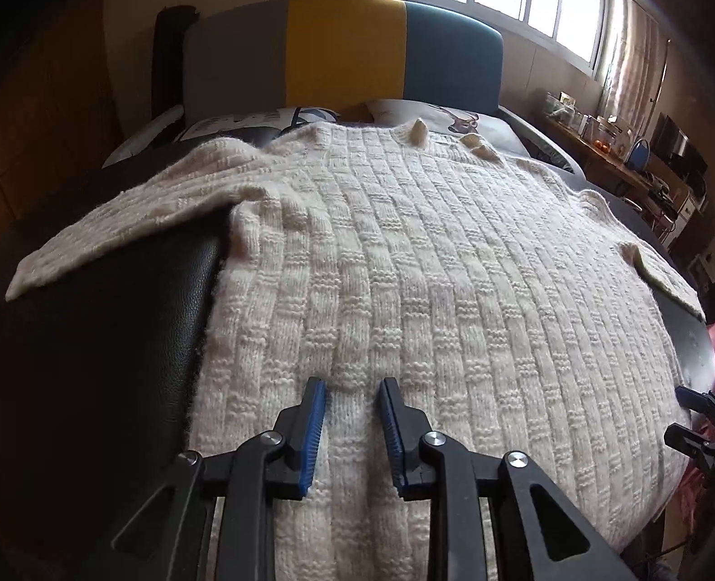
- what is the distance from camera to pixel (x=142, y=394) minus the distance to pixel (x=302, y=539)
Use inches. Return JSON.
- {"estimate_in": 1.5}
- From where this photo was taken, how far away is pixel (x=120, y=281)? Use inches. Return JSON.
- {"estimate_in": 6.4}
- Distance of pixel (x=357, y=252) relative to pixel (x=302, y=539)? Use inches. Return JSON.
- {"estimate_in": 6.3}
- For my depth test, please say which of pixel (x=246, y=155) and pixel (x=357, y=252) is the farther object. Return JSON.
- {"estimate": "pixel (x=246, y=155)"}
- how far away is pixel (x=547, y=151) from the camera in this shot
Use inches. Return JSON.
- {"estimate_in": 25.0}
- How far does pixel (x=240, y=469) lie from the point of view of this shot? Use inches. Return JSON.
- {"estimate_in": 2.3}
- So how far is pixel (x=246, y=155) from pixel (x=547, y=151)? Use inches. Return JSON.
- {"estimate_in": 33.4}
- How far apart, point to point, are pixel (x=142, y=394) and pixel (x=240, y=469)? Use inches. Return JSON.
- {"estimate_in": 4.2}
